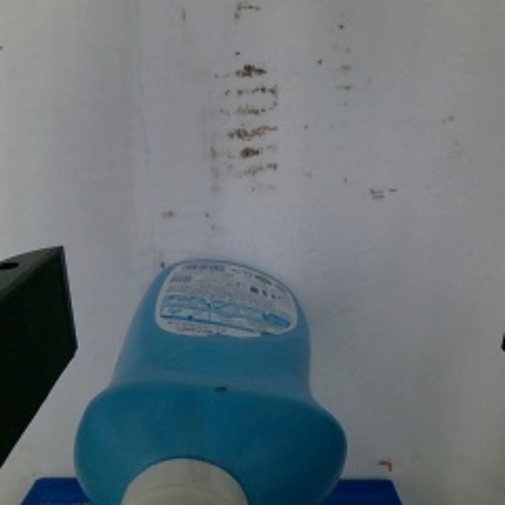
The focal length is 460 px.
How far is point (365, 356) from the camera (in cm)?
29.9
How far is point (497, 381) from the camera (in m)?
0.305
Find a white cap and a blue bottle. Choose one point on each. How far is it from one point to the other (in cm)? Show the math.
White cap: at (182, 480), depth ≈ 10.5 cm
Blue bottle: at (207, 430), depth ≈ 11.9 cm
Gap across the image ≈ 0.8 cm
Depth gap = 11.9 - 10.5 = 1.4 cm
Straight-line distance = √(gap across the image² + depth gap²) = √(0.8² + 1.4²) = 1.6 cm
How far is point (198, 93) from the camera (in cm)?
26.2
